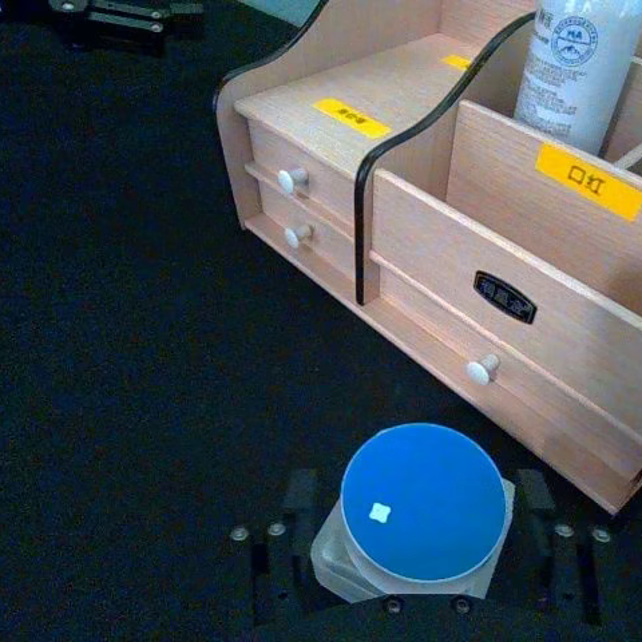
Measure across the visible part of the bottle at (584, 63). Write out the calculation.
Physical size ~ 4.3 cm
Edges: (531, 44), (625, 78)
Apparent size = sqrt((625 - 531)**2 + (78 - 44)**2) = 100 px
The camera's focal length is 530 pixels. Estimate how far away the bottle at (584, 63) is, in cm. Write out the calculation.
Depth = focal length * physical size / apparent size = 530 * 4.3 / 100 = 22.8 cm
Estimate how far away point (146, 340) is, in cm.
27.9
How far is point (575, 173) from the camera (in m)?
0.23
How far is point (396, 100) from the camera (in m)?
0.30
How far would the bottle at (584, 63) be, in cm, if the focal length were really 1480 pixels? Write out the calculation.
Depth = focal length * physical size / apparent size = 1480 * 4.3 / 100 = 63.6 cm
